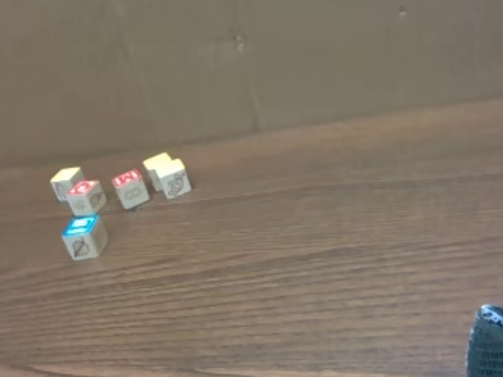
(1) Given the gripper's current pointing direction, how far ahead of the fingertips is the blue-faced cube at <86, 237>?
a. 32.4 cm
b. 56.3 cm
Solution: a
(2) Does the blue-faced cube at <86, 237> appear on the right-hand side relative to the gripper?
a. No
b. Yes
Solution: a
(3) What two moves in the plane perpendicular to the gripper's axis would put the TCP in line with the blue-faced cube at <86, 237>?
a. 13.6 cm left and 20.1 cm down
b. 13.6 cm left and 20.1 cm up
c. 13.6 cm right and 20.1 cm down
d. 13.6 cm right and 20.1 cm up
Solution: a
